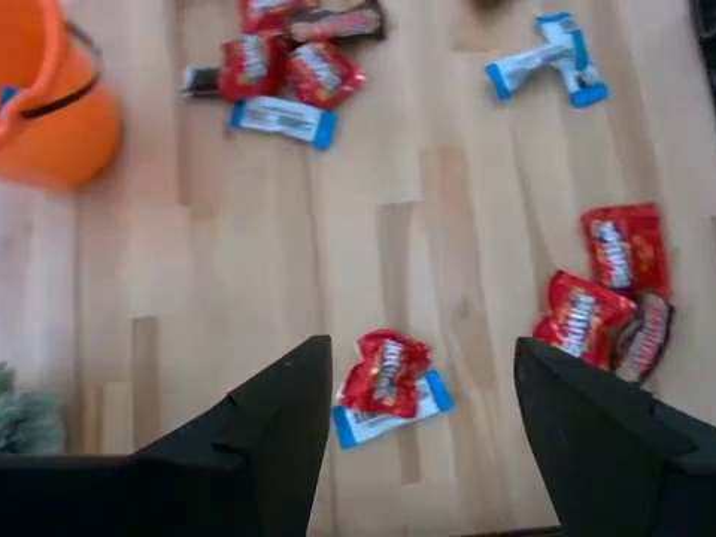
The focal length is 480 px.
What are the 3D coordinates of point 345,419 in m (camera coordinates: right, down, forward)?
(-0.010, 0.122, 0.389)

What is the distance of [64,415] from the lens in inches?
16.38

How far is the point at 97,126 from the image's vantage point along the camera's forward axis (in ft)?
1.328

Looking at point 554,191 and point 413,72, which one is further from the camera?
point 413,72

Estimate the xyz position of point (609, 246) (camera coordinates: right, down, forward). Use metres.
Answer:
(0.213, -0.018, 0.397)

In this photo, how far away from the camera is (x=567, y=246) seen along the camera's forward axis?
41.2 centimetres

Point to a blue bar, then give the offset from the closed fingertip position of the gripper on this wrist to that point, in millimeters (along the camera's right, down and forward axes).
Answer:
(375, 425), offset (-2, 106, 276)

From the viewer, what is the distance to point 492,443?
0.389 meters

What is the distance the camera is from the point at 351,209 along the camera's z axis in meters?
0.430

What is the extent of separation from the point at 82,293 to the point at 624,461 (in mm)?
461

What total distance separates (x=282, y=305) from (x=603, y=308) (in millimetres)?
264

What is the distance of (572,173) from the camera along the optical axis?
1.385ft

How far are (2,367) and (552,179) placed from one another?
1.495 ft

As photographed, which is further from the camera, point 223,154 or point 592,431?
point 223,154

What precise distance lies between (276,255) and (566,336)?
25.0 cm

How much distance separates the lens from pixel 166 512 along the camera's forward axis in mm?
39

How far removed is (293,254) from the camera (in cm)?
42.6

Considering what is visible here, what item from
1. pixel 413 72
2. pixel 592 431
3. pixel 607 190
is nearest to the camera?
pixel 592 431
